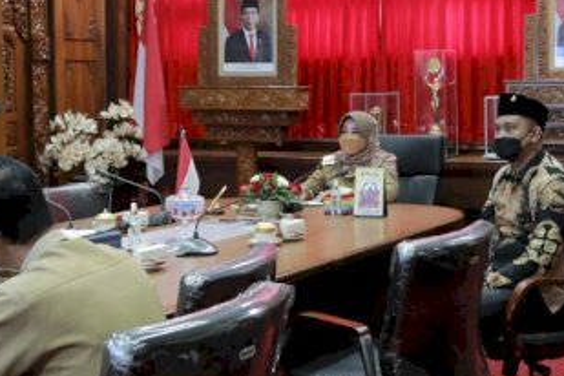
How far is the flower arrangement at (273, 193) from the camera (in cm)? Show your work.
Opposite edges: (244, 188), (301, 200)
True size across the view ~ 26.4 cm
Size in the image = sqrt((301 - 244)**2 + (200 - 188)**2) = 58 px
Focal length ~ 970 px
Depth = focal length * true size / size in the image = 970 * 26.4 / 58 = 441.5 cm
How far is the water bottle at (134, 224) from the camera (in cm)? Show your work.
Opposite edges: (133, 201), (133, 254)
True size across the view ~ 18.9 cm
Size in the image = 254 - 201 = 53 px
Depth = focal length * true size / size in the image = 970 * 18.9 / 53 = 345.9 cm
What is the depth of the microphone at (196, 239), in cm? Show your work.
Opposite edges: (224, 186), (214, 254)
True size across the view ~ 23.9 cm
Size in the image = sqrt((224 - 214)**2 + (254 - 186)**2) = 69 px
Depth = focal length * true size / size in the image = 970 * 23.9 / 69 = 336.0 cm
